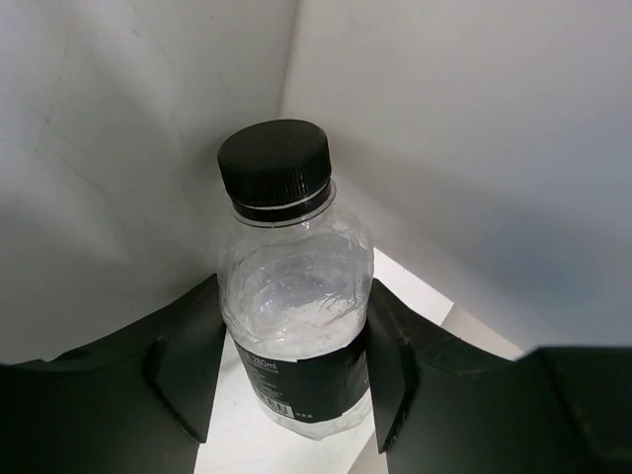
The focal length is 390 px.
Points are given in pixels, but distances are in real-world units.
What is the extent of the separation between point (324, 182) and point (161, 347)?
0.189 ft

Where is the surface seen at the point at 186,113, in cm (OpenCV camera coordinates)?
(-3.5, -3.6, 11.0)

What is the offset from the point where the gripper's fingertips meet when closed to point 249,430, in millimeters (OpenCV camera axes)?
(-35, 112, 112)

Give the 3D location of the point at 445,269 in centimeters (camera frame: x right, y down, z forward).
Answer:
(4.3, 0.9, 12.0)

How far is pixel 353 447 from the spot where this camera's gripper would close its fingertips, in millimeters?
657

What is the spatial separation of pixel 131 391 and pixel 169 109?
0.239 ft

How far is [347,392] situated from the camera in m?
0.139

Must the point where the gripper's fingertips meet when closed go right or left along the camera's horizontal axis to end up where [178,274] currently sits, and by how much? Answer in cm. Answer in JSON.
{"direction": "left", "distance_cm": 4.1}

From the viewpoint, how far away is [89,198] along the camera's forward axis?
0.325 ft

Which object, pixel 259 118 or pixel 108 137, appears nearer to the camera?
pixel 108 137

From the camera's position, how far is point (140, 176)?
0.108 metres

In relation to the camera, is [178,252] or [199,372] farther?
[178,252]

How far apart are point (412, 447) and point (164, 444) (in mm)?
53

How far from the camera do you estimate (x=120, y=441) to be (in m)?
0.069

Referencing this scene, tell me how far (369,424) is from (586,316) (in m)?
0.711

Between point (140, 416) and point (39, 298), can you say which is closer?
point (140, 416)

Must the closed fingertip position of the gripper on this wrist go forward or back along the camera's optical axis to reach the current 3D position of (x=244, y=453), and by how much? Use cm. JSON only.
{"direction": "forward", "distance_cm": 12.6}

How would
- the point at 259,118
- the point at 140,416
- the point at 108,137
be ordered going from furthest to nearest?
1. the point at 259,118
2. the point at 108,137
3. the point at 140,416

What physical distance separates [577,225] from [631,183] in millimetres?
13

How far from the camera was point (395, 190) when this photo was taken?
11.9 cm

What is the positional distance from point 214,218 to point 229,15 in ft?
0.213

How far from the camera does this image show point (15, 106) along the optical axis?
0.078m

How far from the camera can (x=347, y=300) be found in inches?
4.63

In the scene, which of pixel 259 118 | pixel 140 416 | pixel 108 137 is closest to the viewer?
pixel 140 416

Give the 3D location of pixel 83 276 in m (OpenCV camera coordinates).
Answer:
(-0.063, 0.010, 0.108)

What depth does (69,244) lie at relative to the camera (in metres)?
0.101

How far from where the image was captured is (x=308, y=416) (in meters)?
0.140
